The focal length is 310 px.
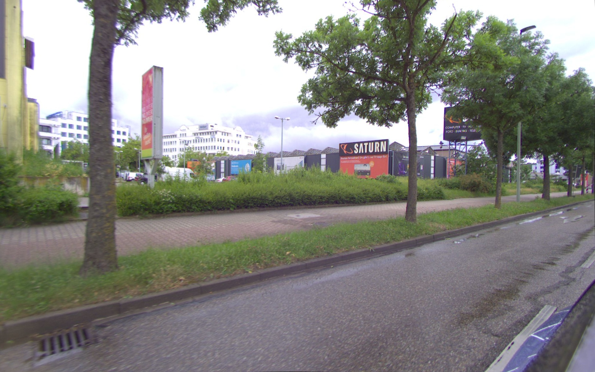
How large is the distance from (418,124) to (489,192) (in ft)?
87.9

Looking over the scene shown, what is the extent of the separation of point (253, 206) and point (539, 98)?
44.7 ft

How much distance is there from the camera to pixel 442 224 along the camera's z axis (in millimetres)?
10006

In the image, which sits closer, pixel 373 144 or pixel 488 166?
pixel 488 166

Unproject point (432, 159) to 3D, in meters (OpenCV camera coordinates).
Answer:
(20.34, -3.27, 44.94)

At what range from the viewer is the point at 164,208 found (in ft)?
34.1

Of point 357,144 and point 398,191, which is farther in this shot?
point 357,144

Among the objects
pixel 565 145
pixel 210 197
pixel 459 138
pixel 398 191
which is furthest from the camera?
pixel 459 138

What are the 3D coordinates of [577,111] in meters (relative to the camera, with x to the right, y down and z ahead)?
(18.17, -4.38, 19.69)

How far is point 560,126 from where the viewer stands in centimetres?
2025

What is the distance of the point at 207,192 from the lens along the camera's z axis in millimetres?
11706

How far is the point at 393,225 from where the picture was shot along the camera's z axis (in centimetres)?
900

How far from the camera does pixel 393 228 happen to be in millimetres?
8359

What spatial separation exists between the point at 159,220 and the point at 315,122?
21.4 ft

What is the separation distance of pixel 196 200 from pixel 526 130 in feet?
72.0

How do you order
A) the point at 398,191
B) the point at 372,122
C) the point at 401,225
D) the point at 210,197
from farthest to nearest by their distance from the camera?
the point at 398,191
the point at 372,122
the point at 210,197
the point at 401,225

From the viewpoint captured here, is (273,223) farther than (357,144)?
No

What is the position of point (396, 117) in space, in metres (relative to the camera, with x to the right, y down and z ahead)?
(4.03, -2.46, 12.07)

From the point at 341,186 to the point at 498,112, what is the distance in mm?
8174

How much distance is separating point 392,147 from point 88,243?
1574 inches

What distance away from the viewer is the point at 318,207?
14313mm

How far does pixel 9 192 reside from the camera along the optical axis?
7.86m

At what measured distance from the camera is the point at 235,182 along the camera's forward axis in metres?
13.4
